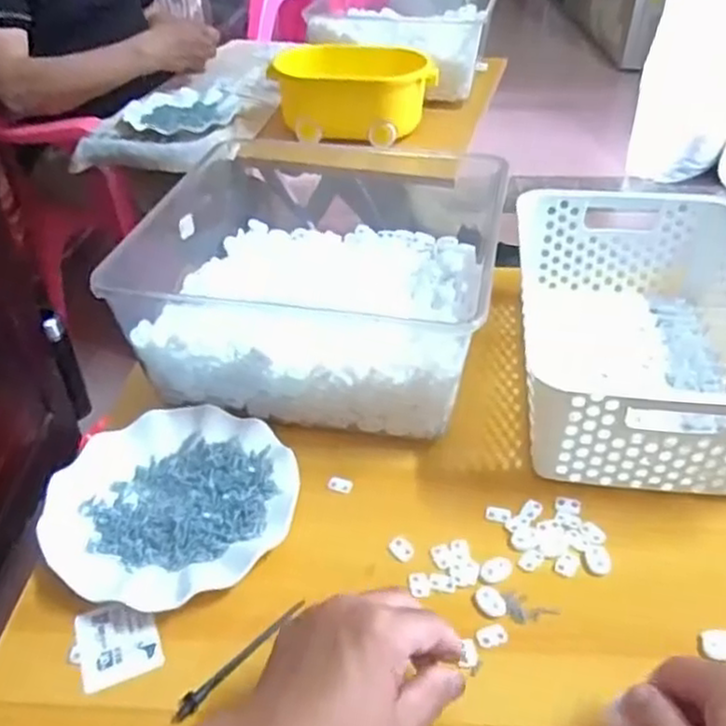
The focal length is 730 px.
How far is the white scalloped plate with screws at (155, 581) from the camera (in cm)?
55.6
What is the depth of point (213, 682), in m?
0.457
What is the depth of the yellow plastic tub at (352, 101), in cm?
111.8
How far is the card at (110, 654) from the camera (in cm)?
47.7
